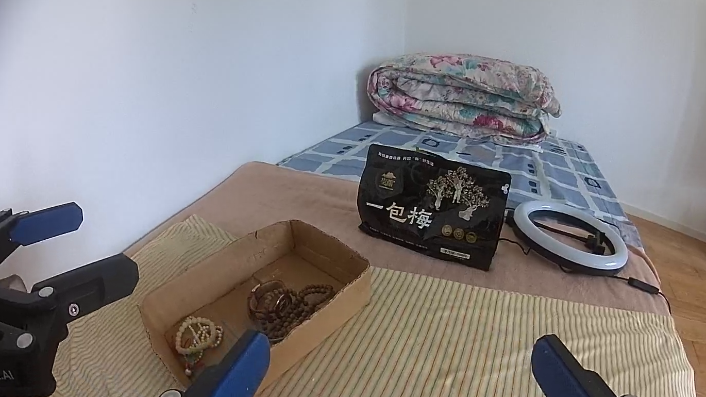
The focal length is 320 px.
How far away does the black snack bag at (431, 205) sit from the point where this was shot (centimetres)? 48.7 cm from the camera.
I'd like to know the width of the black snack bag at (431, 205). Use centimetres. 15.2 cm or so.
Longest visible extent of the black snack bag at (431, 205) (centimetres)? I'd guess 23.7 cm.
